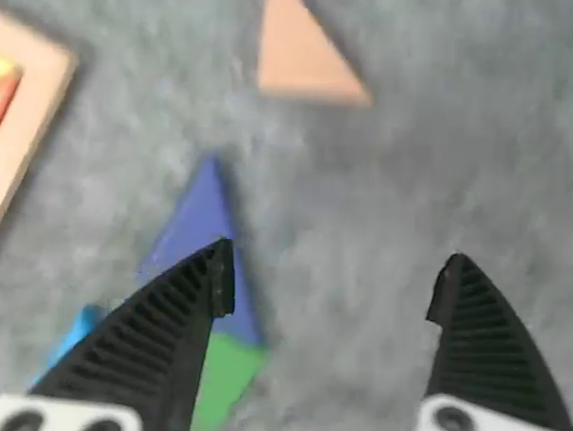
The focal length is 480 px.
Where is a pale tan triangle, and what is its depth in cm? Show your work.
Position in the image: (299, 46)
Opposite edges: (258, 75), (323, 28)
Size in the image = √((323 − 258)² + (75 − 28)²) = 80 px
Actual size ≈ 2.4 cm
Depth = focal length × actual size ÷ size in the image = 480 × 2.4 ÷ 80 = 14.4 cm
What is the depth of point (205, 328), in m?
0.11
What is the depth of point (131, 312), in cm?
9.7
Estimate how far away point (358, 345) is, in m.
0.18
